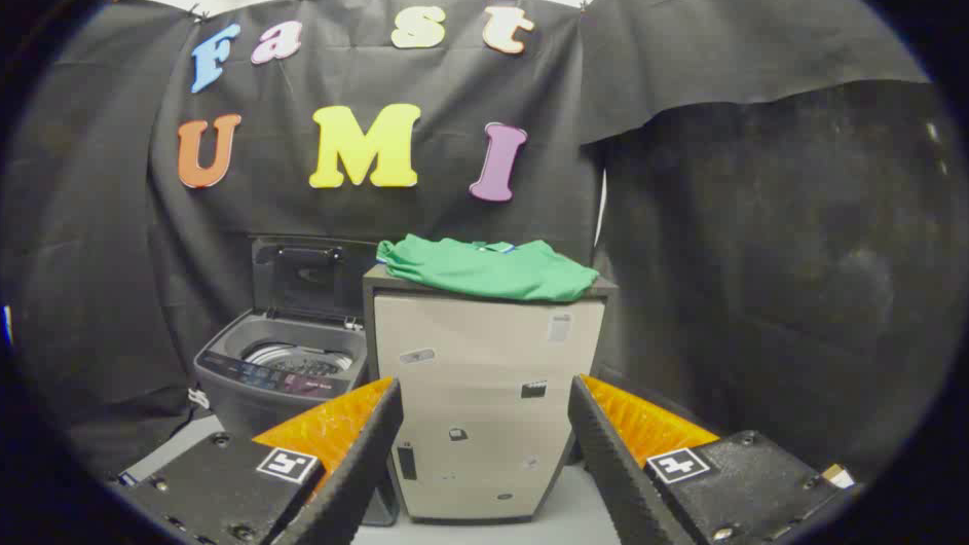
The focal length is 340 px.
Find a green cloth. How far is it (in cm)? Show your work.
Pixel: (493, 270)
Endpoints: (386, 263), (597, 273)
Apparent size = sqrt((597 - 386)**2 + (273 - 263)**2) = 211 px
Real size ~ 33.8 cm
Depth = focal length * real size / apparent size = 340 * 33.8 / 211 = 54.5 cm
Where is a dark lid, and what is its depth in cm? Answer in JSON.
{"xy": [310, 270], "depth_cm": 71.5}
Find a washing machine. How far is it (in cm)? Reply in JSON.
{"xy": [283, 360], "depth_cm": 66.1}
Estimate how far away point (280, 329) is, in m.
0.707
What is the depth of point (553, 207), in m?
1.117
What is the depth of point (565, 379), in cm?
49.3
